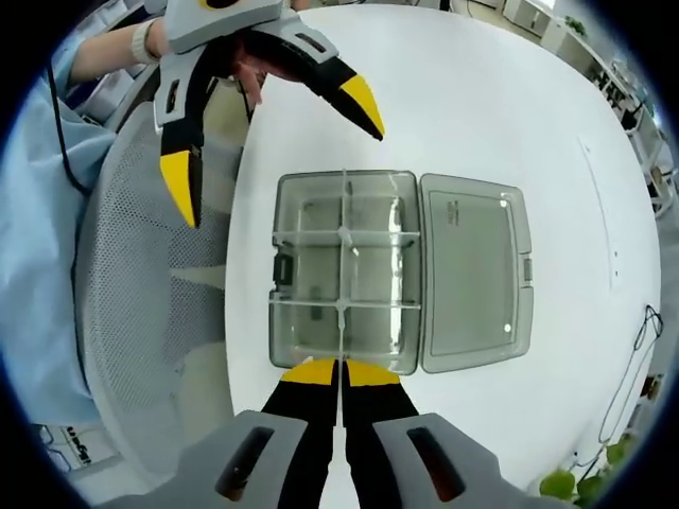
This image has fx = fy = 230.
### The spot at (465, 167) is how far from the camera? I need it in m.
0.203 m

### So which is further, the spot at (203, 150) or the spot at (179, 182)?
the spot at (203, 150)

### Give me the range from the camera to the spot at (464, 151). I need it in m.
0.205 m

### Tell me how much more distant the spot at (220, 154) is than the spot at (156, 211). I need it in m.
0.038 m

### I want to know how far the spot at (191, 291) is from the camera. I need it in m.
0.237 m

